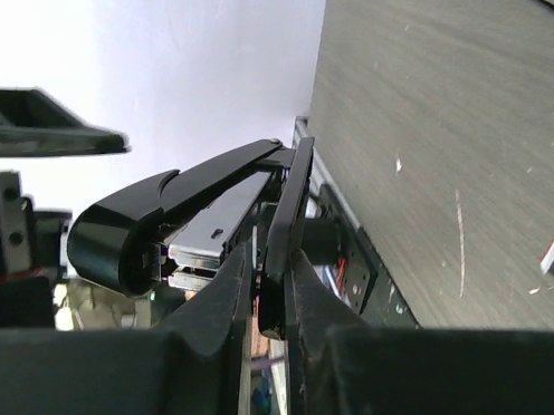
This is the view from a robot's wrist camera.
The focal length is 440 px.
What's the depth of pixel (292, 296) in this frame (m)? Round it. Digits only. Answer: 0.10
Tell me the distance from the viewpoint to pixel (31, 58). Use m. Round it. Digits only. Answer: 0.66
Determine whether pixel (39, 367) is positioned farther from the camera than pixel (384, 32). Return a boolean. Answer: false
